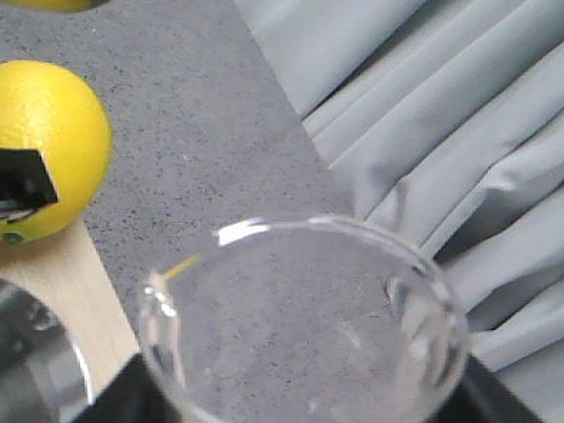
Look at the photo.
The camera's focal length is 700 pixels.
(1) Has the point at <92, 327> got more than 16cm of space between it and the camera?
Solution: yes
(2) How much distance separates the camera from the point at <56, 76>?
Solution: around 31.0cm
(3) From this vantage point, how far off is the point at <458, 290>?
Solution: around 58.2cm
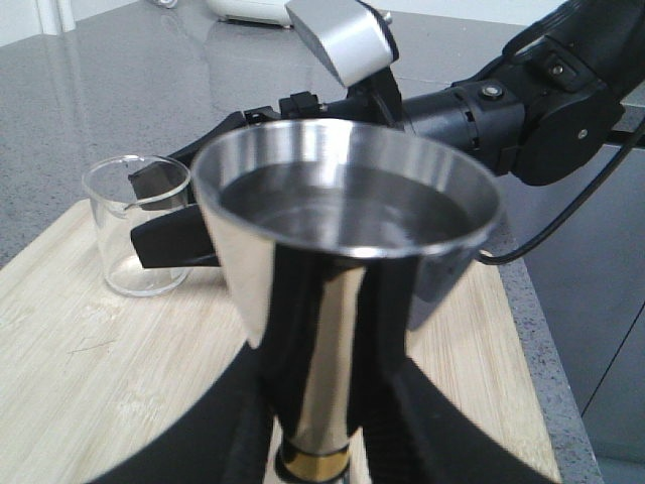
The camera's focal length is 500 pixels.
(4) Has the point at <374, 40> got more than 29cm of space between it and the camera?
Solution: no
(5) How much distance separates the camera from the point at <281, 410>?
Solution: around 9.0cm
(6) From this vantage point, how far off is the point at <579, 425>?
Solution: around 24.2cm
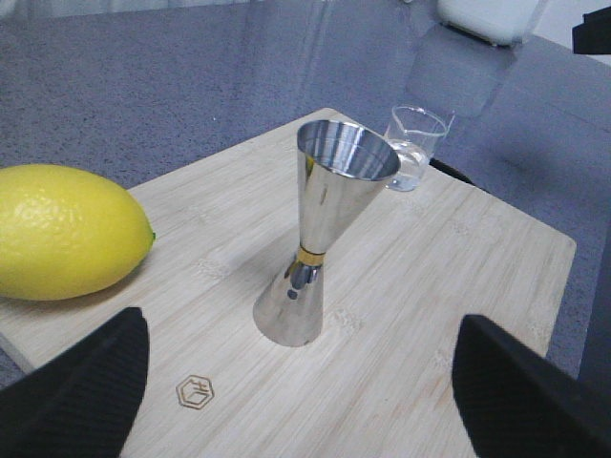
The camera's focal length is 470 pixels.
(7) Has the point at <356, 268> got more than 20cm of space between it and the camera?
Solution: yes
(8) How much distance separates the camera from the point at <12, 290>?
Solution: around 20.8cm
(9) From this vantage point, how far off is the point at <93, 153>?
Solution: around 37.5cm
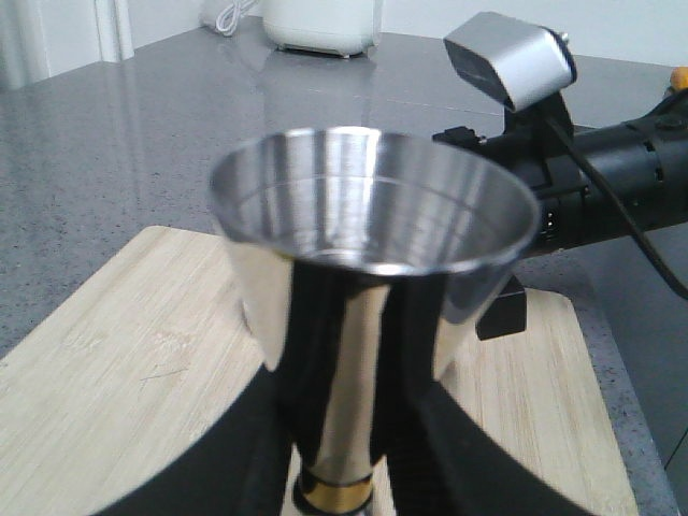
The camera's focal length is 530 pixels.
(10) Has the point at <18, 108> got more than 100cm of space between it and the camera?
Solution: no
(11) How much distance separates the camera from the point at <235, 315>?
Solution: around 28.6cm
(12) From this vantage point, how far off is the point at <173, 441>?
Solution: around 21.7cm
